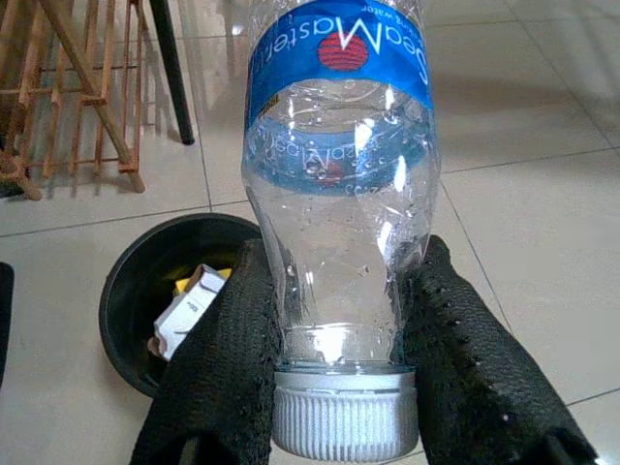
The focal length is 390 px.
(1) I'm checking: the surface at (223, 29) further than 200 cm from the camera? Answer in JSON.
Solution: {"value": false}
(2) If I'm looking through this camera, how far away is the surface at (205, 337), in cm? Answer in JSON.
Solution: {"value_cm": 6}
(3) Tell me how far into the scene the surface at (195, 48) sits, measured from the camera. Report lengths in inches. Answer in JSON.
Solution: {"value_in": 40}
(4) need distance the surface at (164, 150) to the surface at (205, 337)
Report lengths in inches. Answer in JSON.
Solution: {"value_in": 35}
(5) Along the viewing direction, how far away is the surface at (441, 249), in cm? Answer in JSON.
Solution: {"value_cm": 9}
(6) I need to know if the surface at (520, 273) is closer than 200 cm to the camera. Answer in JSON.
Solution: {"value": true}
